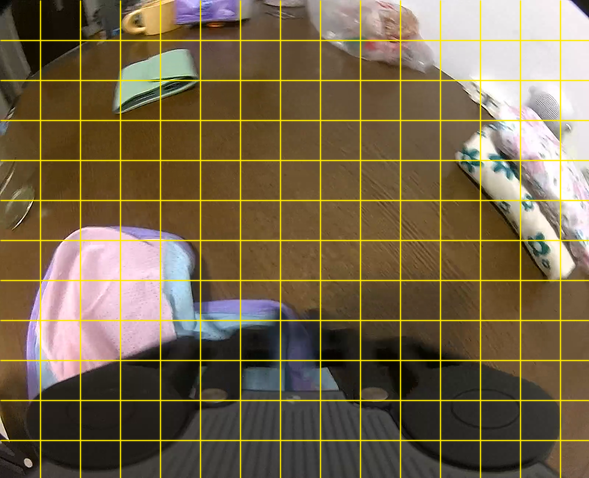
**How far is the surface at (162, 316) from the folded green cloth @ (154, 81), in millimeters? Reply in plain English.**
Looks like 298 mm.

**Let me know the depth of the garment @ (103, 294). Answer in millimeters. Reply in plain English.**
Somewhere near 144 mm.

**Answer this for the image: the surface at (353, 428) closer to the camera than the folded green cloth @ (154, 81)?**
yep

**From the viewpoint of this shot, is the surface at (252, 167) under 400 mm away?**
yep

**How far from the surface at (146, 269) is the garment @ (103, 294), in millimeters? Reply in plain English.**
About 37 mm.

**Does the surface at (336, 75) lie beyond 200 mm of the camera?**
yep

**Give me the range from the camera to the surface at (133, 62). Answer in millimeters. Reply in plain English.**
326 mm, roughly.

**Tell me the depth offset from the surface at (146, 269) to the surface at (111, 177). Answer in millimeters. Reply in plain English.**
Around 60 mm, I think.

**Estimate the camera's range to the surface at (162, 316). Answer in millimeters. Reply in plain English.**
Depth: 147 mm.

